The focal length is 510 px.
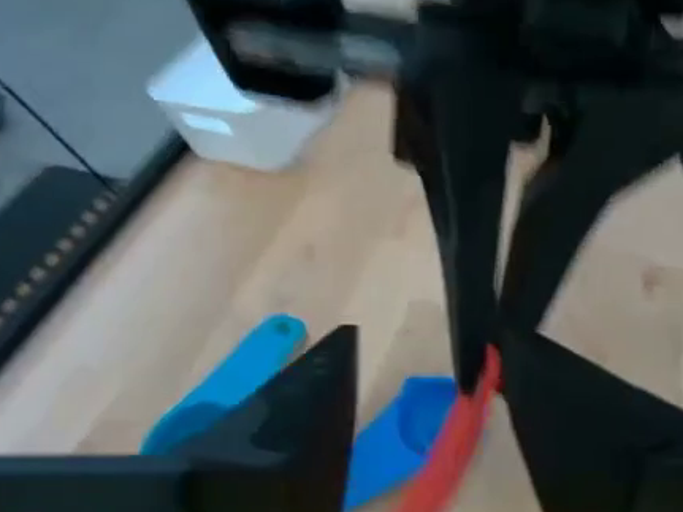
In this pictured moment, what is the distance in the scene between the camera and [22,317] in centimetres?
44.9

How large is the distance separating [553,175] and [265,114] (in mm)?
382

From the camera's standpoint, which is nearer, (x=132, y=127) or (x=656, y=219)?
(x=656, y=219)

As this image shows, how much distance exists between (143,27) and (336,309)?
294.4 cm

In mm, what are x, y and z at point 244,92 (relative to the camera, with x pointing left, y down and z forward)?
(31, -52, 168)

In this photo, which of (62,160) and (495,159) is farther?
(62,160)

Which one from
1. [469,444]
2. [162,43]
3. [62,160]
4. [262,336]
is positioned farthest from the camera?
[162,43]

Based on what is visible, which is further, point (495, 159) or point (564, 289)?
point (564, 289)

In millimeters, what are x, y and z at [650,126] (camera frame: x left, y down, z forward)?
(-70, -29, 110)

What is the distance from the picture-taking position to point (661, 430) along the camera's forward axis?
2.30 inches

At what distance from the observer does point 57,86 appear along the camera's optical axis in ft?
8.629

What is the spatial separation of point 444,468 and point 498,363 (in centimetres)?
2.7

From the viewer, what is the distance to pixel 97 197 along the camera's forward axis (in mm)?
1983

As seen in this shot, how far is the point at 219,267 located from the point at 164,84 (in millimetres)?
195

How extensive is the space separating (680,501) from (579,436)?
21 mm

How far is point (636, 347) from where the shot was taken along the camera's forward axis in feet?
1.055

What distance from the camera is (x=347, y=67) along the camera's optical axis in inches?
5.64

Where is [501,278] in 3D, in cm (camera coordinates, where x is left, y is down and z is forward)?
(-4.2, 0.6, 13.2)

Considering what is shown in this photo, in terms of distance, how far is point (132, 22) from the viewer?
291.4 centimetres

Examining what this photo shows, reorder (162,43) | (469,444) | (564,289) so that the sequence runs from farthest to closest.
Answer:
(162,43) → (564,289) → (469,444)

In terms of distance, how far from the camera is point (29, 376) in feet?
1.407

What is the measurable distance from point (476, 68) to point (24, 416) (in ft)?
1.411

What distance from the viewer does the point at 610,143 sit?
113 mm
